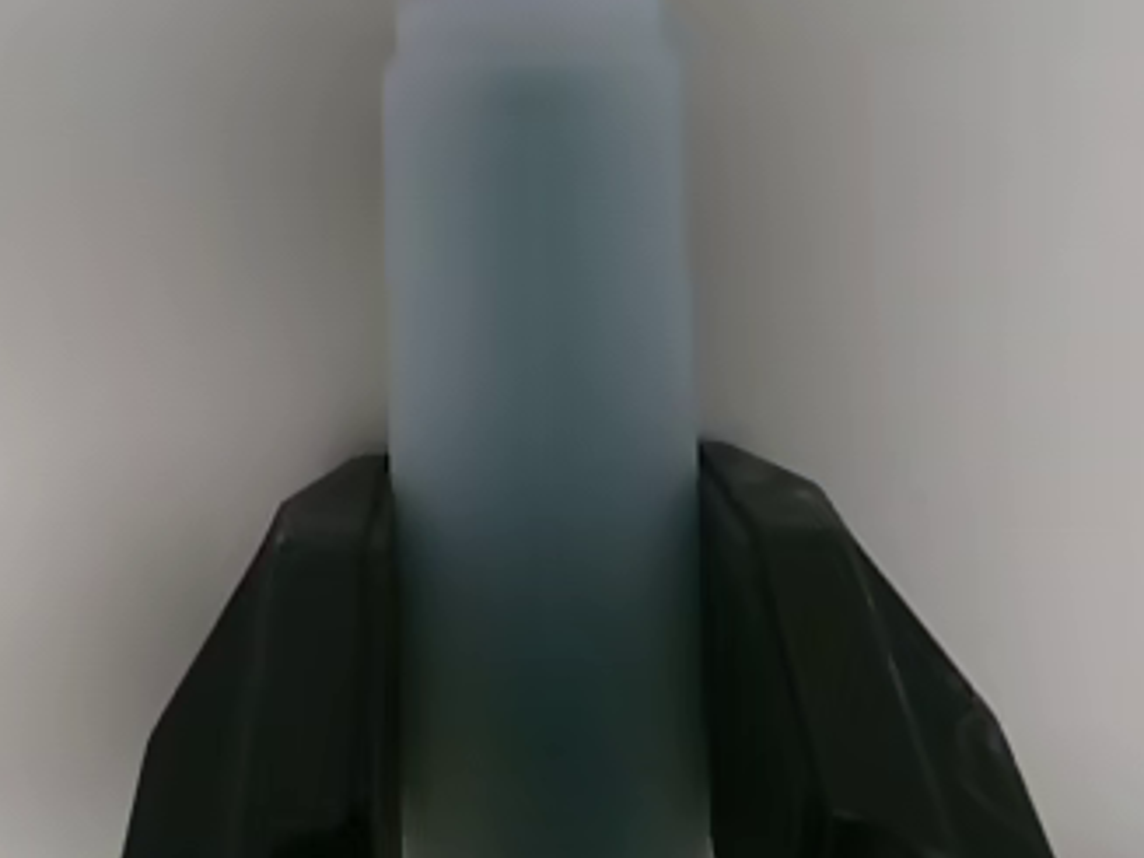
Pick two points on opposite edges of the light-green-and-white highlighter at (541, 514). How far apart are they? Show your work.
Physical span ≈ 2.3 cm
Edges: (398, 517), (698, 511)
Span in the image = √((698 − 398)² + (517 − 511)²) = 300 px
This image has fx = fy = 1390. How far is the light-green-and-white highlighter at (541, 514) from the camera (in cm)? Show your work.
Depth = focal length × physical span ÷ span in the image = 1390 × 2.3 ÷ 300 = 10.7 cm
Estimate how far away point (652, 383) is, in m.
0.107
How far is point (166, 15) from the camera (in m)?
0.121
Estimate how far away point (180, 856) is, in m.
0.076
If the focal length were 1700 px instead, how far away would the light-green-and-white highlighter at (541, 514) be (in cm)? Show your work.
Depth = focal length × physical span ÷ span in the image = 1700 × 2.3 ÷ 300 = 13.0 cm
